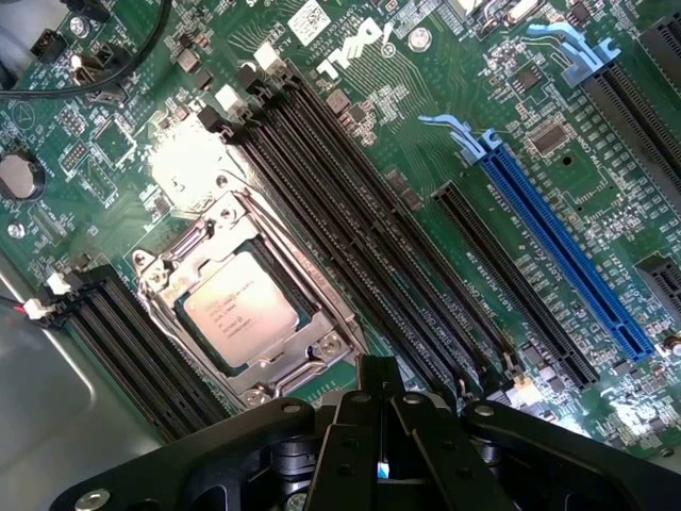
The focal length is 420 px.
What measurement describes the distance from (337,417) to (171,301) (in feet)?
0.377

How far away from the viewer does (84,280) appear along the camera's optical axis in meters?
0.180

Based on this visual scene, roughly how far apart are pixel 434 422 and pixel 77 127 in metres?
0.191

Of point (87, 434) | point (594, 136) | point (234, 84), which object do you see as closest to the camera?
point (594, 136)

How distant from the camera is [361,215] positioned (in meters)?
0.160

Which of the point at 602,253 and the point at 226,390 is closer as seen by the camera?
the point at 602,253

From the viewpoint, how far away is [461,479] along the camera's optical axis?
0.242ft

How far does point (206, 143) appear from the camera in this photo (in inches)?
6.80

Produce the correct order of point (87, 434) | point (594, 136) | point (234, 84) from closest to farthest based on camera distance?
point (594, 136), point (234, 84), point (87, 434)

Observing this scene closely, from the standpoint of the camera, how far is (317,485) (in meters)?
0.072

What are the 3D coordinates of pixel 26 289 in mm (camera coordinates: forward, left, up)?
(209, 158, -14)

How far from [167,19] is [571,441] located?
0.616 feet

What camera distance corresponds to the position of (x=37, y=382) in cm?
18.8

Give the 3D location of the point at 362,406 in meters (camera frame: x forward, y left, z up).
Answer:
(0.109, -0.006, -0.038)

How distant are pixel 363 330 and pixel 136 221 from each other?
113mm

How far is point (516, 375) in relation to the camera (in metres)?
0.148

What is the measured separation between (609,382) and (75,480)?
0.727 feet

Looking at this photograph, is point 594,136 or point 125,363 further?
point 125,363

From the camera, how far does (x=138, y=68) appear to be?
0.172 meters

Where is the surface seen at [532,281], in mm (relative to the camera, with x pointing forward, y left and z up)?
(155, -72, -8)

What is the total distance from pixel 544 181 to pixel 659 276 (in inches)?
1.90

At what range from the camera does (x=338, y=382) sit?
0.183 metres

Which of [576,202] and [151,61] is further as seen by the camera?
[151,61]
